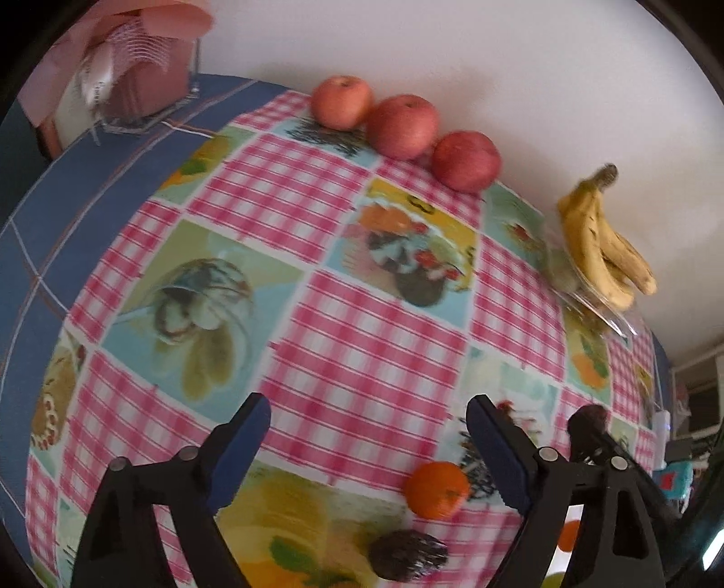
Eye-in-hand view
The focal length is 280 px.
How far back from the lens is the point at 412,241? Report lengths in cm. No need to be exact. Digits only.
22
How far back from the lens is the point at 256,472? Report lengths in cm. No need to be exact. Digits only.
13
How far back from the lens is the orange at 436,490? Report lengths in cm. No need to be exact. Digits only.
13
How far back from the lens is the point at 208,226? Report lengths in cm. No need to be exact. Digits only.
18
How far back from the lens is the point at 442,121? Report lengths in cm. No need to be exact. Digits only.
28
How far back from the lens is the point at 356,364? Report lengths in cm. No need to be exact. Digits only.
17
